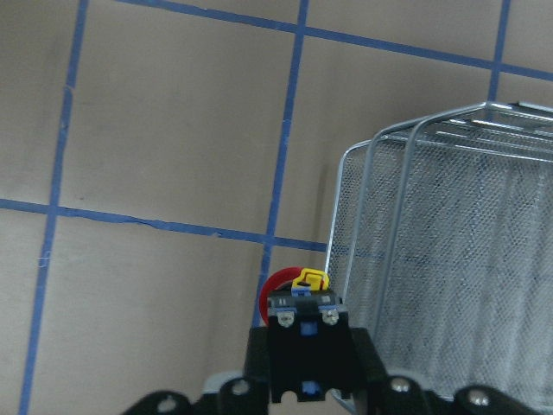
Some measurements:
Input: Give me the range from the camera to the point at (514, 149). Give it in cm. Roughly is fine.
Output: Close to 44 cm.
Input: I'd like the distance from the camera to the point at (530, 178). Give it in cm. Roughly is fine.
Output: Approximately 45 cm.
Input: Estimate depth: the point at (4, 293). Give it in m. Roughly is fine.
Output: Maybe 0.43 m.
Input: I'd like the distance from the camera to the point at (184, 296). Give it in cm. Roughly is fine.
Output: Estimated at 45 cm.
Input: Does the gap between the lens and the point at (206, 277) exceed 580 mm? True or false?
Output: False.
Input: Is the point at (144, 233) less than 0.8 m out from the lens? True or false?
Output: True.
